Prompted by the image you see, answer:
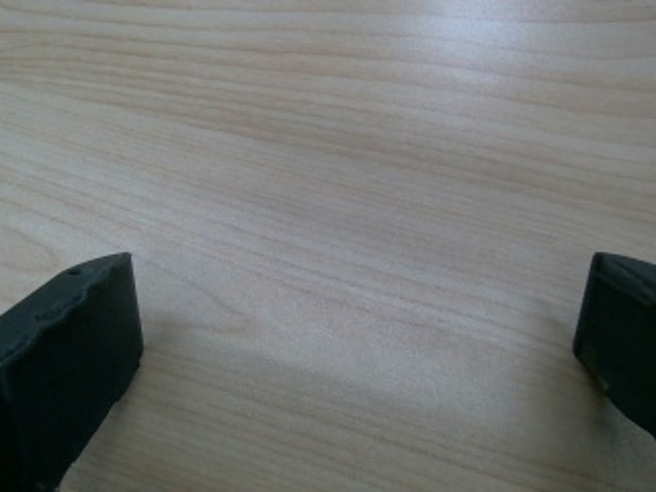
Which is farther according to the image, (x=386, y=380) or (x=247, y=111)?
(x=247, y=111)

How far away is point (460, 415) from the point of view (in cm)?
9.0

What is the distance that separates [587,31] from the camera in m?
0.140

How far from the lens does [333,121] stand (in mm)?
124

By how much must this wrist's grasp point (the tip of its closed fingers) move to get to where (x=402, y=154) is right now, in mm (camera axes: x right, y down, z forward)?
(13, -31, 6)

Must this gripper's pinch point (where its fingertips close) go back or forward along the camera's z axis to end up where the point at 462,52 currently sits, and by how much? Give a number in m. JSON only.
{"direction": "forward", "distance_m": 0.023}

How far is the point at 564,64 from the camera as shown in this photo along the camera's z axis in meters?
0.134

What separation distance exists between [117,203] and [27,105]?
4.6 centimetres

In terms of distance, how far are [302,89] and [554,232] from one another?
0.078 meters

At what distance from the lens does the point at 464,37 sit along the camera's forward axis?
139mm

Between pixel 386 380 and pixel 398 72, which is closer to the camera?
pixel 386 380

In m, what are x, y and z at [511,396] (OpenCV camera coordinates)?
(0.038, 0.031, 0.092)

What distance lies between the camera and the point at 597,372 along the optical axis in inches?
3.25

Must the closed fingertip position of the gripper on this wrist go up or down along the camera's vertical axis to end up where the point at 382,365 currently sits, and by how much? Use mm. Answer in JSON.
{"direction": "down", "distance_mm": 19}

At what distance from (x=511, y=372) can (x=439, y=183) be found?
4.8cm

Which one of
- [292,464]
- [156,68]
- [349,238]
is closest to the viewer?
[292,464]

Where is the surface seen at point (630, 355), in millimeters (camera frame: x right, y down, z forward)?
(49, 18, 72)

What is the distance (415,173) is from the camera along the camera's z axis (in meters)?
0.116

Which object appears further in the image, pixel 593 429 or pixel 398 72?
pixel 398 72

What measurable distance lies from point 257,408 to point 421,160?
0.241 ft

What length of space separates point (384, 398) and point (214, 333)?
0.128 feet

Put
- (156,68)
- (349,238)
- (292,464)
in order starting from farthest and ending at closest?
(156,68) > (349,238) > (292,464)

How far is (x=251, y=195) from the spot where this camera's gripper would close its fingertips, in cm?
3.3

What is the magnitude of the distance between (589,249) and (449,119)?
0.049 meters

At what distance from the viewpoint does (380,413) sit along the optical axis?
0.297 feet

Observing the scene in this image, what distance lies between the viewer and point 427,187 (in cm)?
11.4

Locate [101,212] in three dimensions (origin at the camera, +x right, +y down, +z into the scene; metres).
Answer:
(-0.057, -0.008, 0.110)
